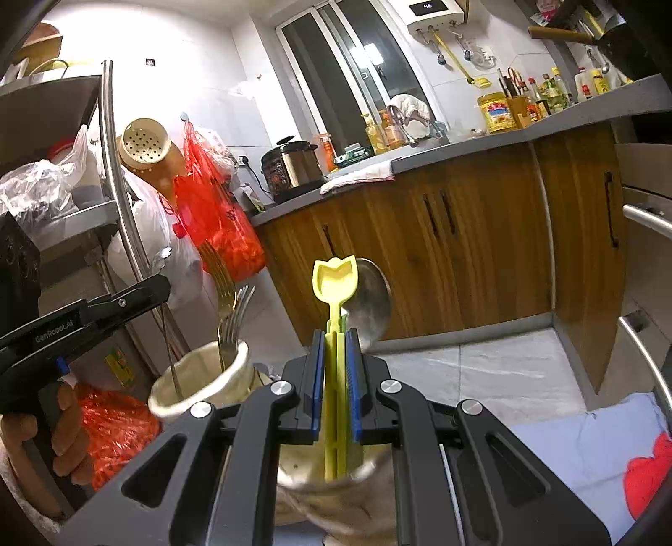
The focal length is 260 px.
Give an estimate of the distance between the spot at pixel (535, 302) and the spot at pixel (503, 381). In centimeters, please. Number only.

33.7

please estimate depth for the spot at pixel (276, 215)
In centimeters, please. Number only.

104.7

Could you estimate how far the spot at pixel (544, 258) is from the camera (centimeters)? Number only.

70.3

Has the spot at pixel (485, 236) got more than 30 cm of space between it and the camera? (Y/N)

Y

